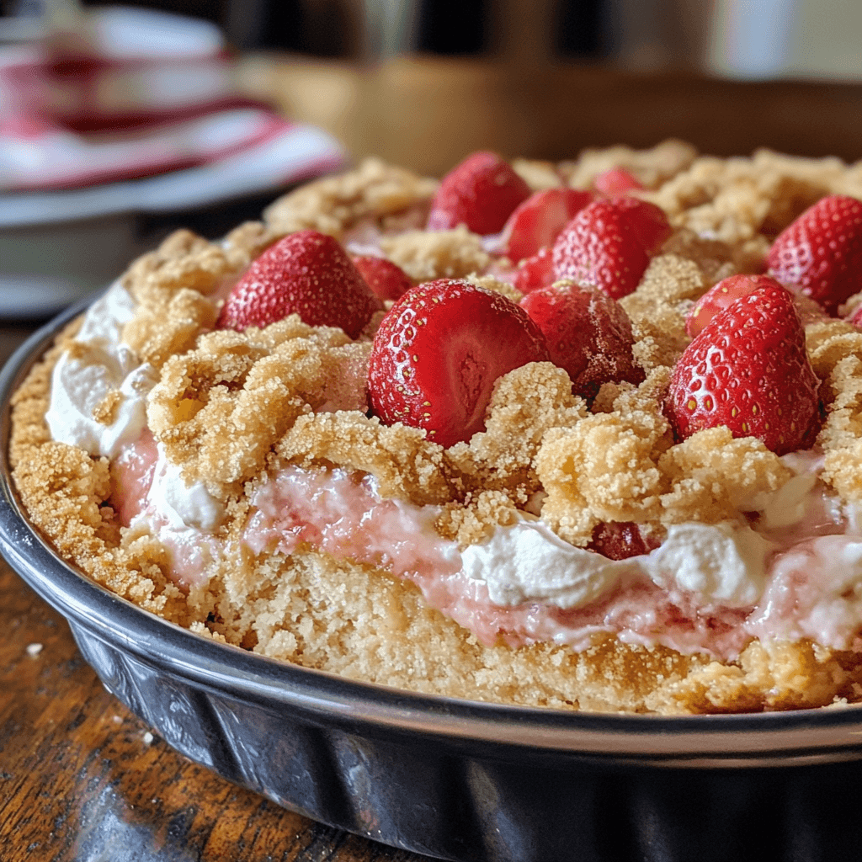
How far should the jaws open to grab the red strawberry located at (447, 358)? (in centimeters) 2.8 cm
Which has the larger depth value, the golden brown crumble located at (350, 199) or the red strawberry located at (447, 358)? the golden brown crumble
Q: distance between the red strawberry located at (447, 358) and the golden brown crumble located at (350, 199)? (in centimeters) 13.7 cm
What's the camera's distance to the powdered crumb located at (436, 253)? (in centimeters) 34.1 cm
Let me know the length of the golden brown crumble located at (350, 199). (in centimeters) 4.1 cm
